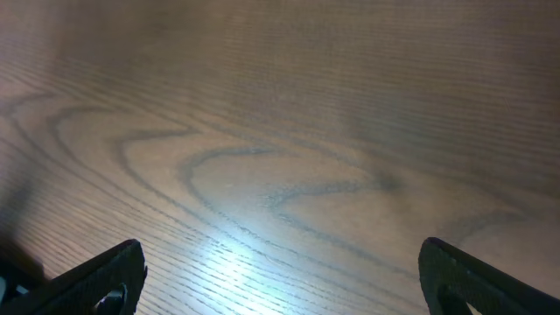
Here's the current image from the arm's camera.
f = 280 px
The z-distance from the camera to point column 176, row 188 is 28.4 cm.
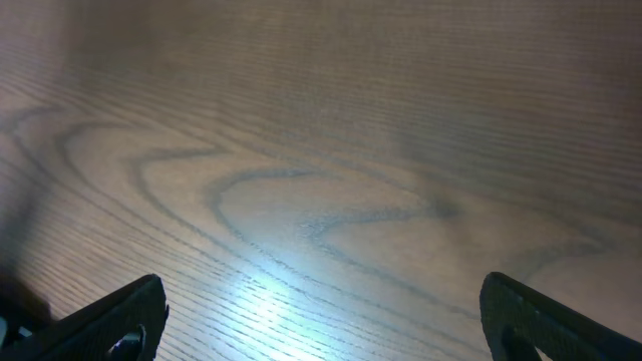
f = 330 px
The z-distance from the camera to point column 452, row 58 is 24.2 cm.
